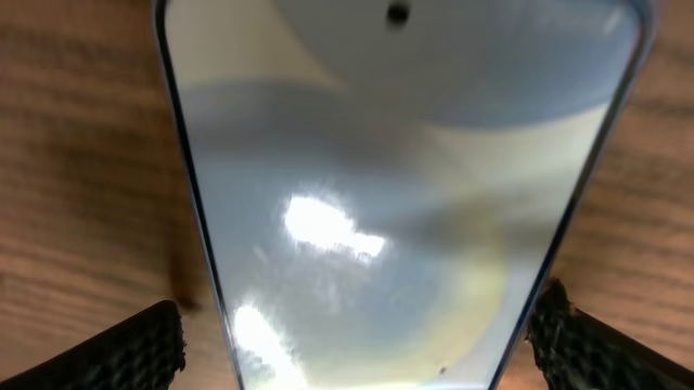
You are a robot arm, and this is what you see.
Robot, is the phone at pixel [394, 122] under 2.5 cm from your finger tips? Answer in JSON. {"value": false}
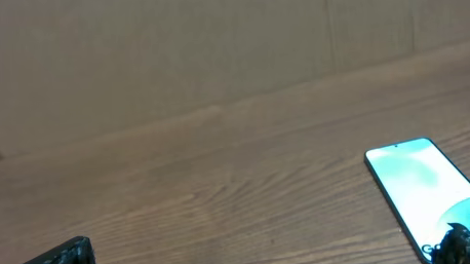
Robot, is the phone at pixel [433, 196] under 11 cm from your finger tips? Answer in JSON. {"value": false}
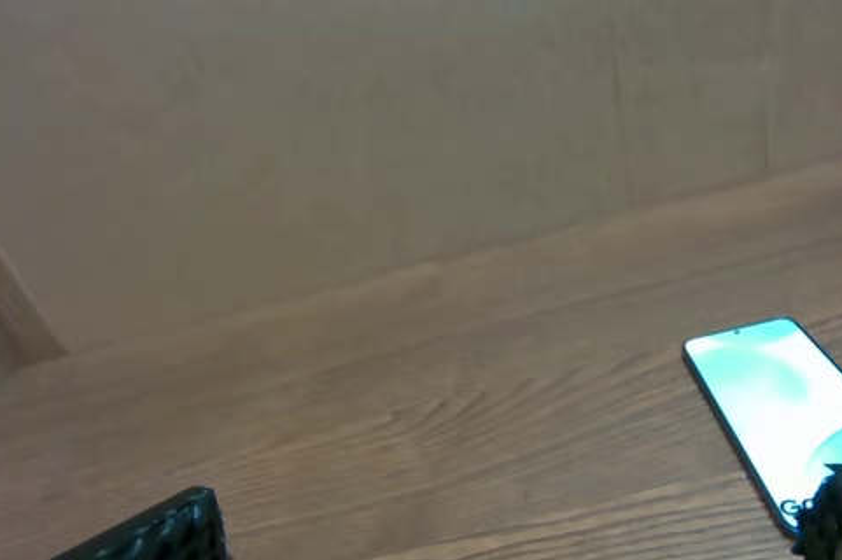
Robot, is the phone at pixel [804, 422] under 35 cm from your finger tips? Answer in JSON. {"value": true}
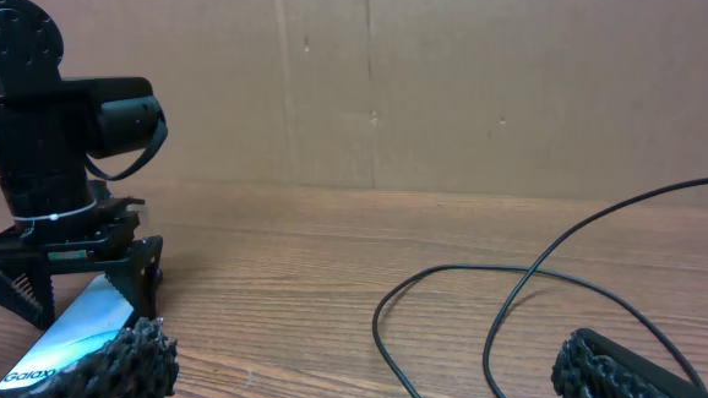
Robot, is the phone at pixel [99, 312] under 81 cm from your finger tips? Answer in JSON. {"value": true}
